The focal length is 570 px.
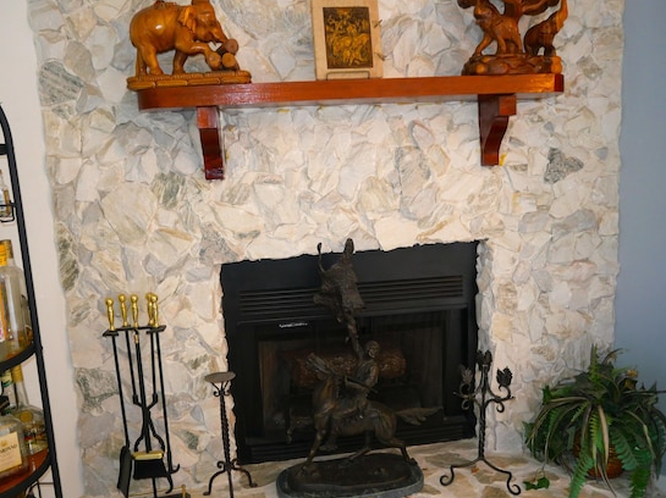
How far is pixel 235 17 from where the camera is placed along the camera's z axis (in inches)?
75.6

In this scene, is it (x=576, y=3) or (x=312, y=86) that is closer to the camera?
(x=312, y=86)

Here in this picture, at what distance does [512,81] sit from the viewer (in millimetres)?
1872

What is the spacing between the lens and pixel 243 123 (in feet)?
6.53

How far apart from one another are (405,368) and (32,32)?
1801 millimetres

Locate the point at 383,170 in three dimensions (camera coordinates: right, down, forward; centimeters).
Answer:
(18, -29, 209)

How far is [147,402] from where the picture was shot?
2075mm

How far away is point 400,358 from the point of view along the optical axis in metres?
2.32

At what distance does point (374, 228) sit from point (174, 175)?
74 centimetres

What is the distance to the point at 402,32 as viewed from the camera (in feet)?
6.62

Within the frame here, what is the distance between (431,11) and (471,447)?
5.58ft

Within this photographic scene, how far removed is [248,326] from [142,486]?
704mm

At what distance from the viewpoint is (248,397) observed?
222 centimetres

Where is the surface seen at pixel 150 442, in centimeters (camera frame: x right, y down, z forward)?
(-65, 70, 204)

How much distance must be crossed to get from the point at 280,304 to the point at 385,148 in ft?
2.29

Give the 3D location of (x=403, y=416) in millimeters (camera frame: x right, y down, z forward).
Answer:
(257, 609, 2074)

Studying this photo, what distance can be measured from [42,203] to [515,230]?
1702mm

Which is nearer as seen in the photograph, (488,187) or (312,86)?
(312,86)

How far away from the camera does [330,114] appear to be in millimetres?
2031

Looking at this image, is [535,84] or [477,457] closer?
[535,84]

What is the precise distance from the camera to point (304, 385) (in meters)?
2.27
